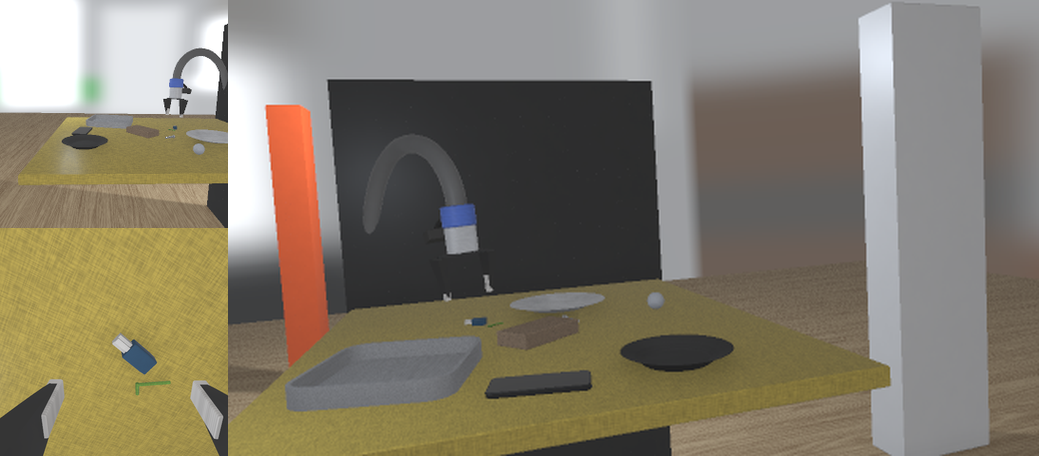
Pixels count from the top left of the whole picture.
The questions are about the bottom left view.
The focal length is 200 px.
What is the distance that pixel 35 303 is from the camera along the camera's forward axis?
0.582 feet

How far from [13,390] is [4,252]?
0.13 metres

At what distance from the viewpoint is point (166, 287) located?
0.18 m

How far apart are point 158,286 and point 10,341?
0.475 ft

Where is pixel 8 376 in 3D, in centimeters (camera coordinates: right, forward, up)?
(-10.6, 20.4, -3.5)

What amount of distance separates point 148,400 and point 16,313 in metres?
0.16

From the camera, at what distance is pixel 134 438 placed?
0.799 feet

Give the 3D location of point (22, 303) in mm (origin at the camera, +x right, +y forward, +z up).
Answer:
(-79, 177, 33)

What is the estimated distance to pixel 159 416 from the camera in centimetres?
23.2

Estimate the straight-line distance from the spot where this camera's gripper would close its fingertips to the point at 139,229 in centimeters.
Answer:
12.3

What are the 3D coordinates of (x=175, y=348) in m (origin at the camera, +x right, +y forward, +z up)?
(0.062, 0.200, -0.006)

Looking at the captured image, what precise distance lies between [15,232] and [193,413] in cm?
24.9

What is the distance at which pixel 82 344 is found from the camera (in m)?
0.19

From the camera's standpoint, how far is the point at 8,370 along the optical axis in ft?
0.66

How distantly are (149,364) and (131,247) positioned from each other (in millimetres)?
103

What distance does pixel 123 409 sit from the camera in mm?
226

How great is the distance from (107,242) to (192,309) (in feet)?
0.31

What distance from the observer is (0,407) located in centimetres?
21.8

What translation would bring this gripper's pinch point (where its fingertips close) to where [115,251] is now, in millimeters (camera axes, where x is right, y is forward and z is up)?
(-9, 26, 106)

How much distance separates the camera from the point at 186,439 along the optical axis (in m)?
0.25
